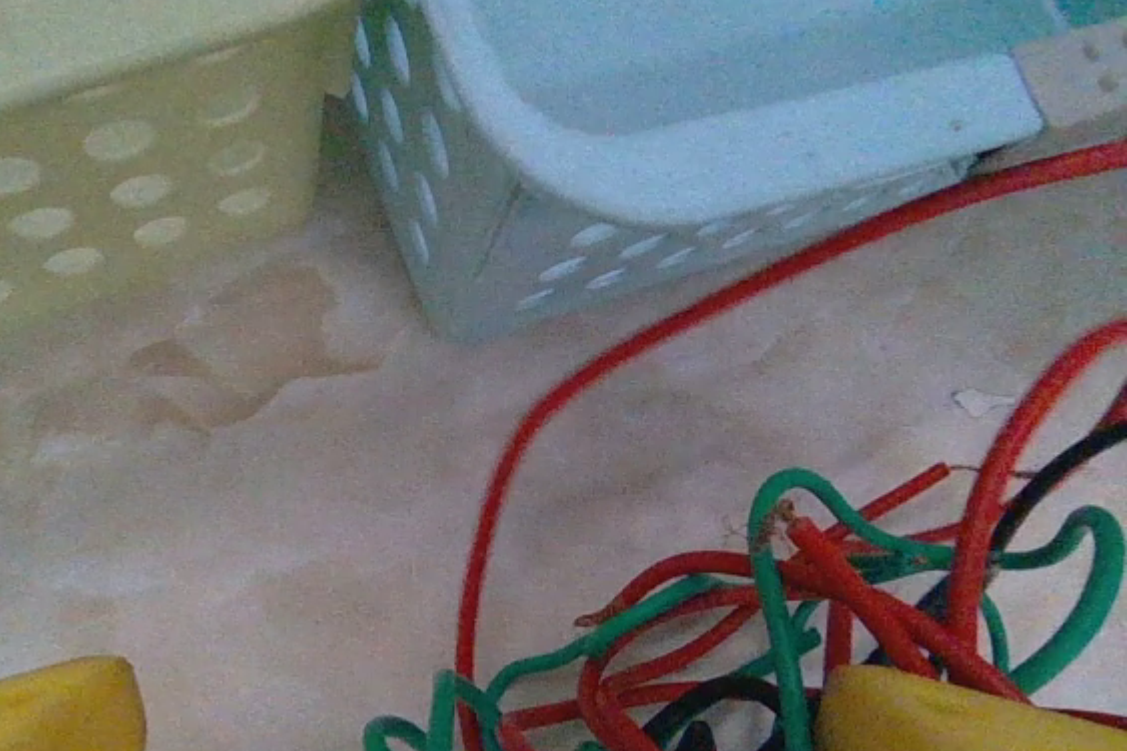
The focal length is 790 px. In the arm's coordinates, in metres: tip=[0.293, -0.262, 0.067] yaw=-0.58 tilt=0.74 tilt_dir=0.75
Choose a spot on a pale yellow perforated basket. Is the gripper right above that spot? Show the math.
Pale yellow perforated basket: pixel (31, 189)
Where the gripper would land: (417, 674)
Error right in the image ≈ -0.060 m
Error up in the image ≈ 0.065 m
Image right, in the arm's axes = (cos(yaw), sin(yaw)) = (cos(-0.58), sin(-0.58)) = (0.836, -0.548)
Image up, in the arm's axes = (-sin(yaw), cos(yaw)) = (0.548, 0.836)
Move = error right × image right + error up × image up = -0.060 × (0.836, -0.548) + 0.065 × (0.548, 0.836) = (-0.015, 0.087) m
New position = tip + move = (0.293, -0.262) + (-0.015, 0.087) = (0.278, -0.175) m
Length of the move = √((-0.015)² + 0.087²) = 0.088 m
Lined up (within 0.02 m)? 0.088 ≥ 0.02, so no
